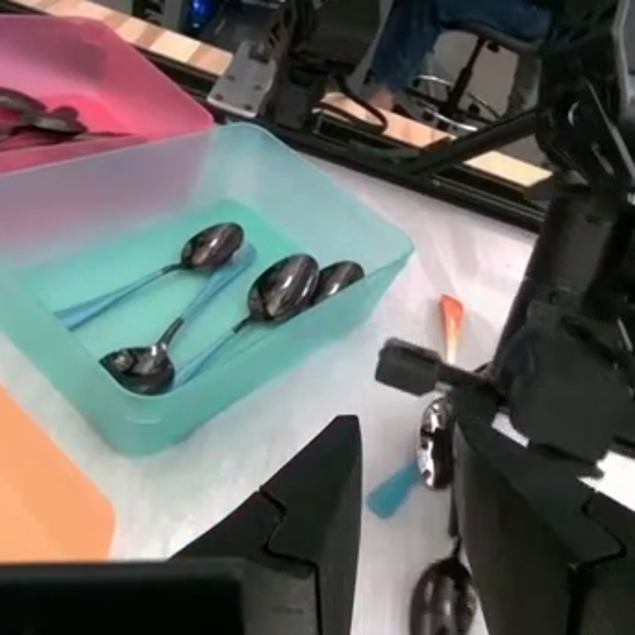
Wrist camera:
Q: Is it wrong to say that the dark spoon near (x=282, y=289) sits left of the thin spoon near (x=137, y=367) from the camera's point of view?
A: yes
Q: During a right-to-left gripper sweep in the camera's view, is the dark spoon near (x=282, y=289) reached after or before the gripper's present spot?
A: after
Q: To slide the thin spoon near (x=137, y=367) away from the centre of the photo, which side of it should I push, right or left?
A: right
